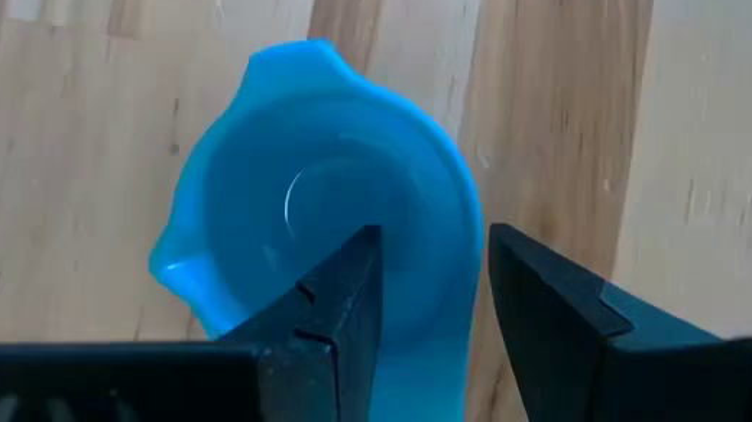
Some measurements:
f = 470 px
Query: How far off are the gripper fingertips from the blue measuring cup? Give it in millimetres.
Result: About 35 mm
